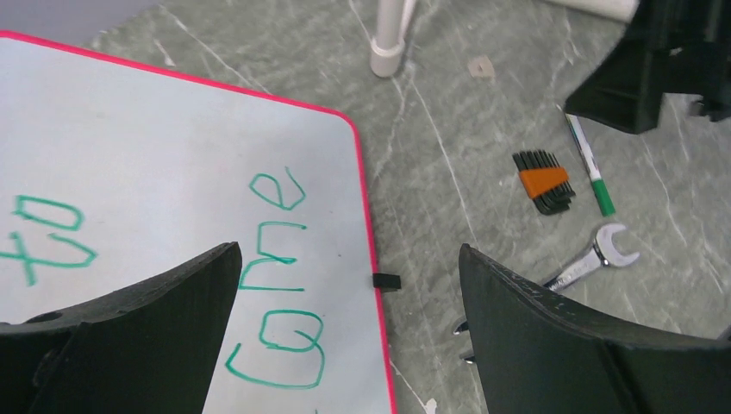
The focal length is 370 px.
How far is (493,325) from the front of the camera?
10.8 centimetres

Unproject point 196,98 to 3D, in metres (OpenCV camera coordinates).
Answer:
(-0.140, -0.092, 0.308)

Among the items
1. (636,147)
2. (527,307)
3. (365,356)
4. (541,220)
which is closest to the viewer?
(527,307)

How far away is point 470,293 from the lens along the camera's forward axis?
0.427 ft

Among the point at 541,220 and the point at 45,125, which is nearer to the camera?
the point at 45,125

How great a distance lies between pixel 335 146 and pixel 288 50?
175mm

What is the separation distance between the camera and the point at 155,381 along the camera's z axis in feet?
0.29

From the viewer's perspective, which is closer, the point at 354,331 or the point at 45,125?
the point at 45,125

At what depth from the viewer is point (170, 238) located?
0.860 feet

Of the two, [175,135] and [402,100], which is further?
[402,100]

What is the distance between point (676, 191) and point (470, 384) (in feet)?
1.05

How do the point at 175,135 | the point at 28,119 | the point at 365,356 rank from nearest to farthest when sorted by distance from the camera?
the point at 28,119
the point at 175,135
the point at 365,356

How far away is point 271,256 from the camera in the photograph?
0.30 meters

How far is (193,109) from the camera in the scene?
0.998ft

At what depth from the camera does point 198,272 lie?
0.11 meters

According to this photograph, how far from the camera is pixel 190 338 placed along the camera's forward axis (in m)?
0.10

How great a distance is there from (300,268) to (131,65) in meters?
0.21

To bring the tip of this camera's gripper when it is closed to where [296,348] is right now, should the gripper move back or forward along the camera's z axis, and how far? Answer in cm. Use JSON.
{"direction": "forward", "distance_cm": 13.5}

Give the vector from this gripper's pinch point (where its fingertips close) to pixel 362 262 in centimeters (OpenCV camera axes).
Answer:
(0.4, 3.1, 19.4)

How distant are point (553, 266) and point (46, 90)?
0.46m

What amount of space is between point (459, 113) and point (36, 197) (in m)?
0.39

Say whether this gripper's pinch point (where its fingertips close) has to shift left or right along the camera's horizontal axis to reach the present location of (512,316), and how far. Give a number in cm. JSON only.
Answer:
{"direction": "right", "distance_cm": 4.4}

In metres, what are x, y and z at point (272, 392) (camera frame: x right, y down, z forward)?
(-0.066, 0.131, 0.264)

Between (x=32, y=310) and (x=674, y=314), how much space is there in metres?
0.53

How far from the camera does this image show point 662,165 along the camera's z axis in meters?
0.42

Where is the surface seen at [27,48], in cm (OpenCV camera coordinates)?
(-23.1, -11.0, 25.2)

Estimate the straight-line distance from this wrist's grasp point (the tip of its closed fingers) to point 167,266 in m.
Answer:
0.17
